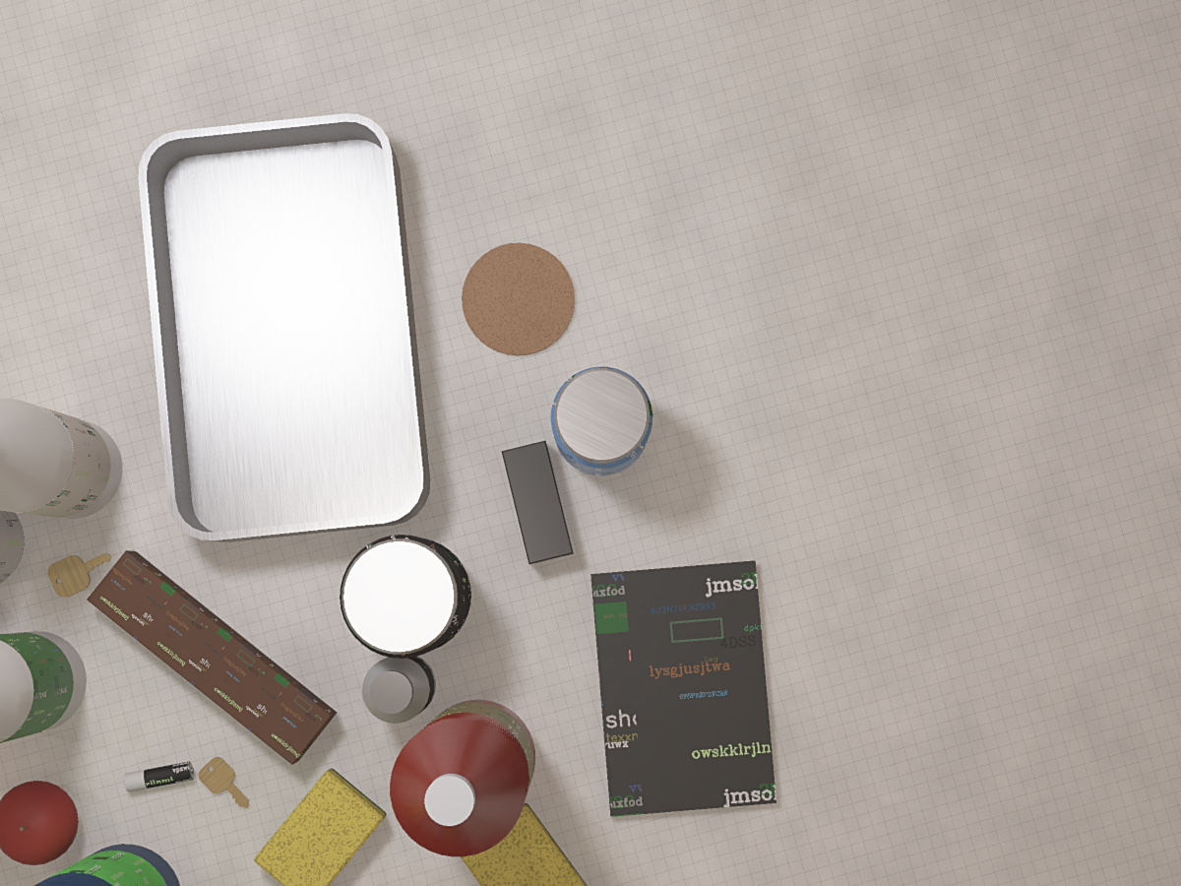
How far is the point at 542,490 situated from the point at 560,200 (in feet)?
0.75

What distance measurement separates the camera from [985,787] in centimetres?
158.0

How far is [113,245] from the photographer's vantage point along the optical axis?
160.9 centimetres

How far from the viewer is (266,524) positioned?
5.221 ft

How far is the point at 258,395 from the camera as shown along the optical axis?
159.8 cm

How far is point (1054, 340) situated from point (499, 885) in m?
0.59

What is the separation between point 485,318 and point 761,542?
0.27 meters

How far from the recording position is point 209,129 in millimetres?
1547

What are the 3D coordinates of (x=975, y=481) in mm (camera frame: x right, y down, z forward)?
(294, 30, 1596)

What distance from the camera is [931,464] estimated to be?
1597mm

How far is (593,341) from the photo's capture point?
1.60 metres

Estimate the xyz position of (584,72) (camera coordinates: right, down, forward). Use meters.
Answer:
(-0.005, -0.286, 1.617)

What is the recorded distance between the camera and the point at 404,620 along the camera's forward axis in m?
1.46

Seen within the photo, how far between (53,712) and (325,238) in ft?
1.34

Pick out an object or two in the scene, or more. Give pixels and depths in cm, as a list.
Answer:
- jar (404, 596): 146.4 cm
